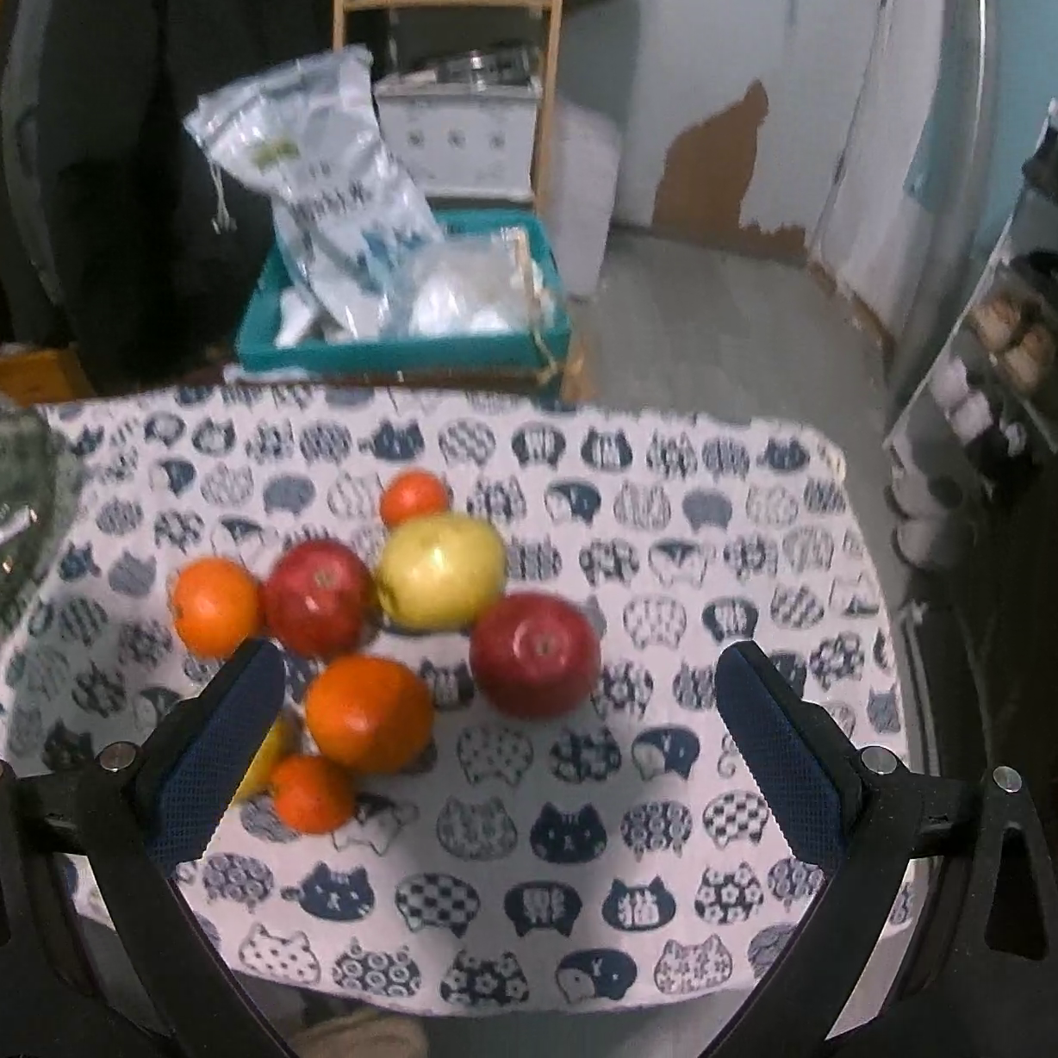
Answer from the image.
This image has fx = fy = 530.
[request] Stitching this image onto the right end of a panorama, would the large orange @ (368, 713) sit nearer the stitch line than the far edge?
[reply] yes
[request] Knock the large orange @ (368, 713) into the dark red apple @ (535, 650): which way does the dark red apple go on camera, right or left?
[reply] right
